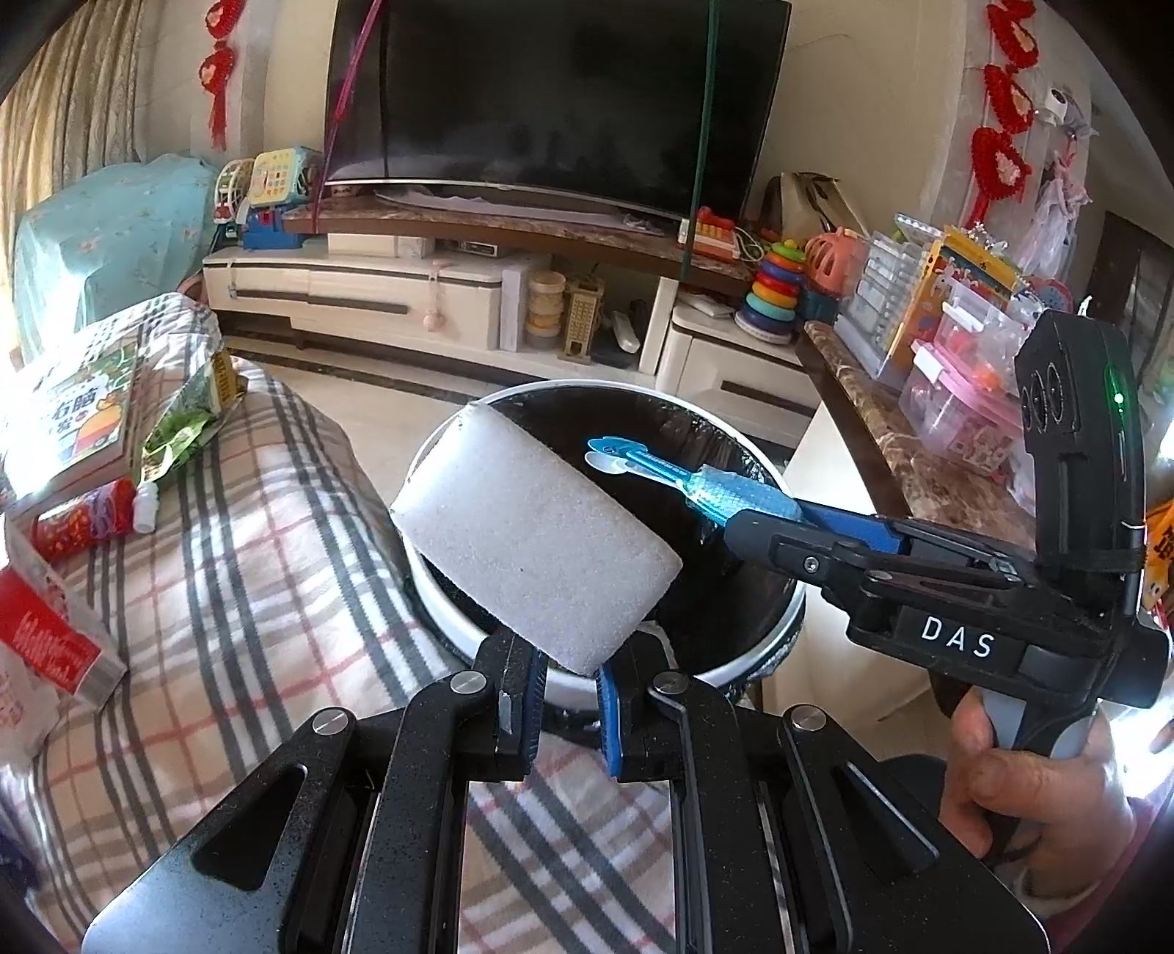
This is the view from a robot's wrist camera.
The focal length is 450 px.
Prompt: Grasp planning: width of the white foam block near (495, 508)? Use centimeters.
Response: 2.9

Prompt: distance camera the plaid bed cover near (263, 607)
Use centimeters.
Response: 16.4

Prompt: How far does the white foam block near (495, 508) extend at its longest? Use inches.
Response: 1.9

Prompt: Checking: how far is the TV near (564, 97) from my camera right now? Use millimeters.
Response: 807

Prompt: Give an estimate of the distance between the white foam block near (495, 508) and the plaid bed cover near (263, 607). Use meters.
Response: 0.160

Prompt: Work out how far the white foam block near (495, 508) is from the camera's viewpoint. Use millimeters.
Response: 76

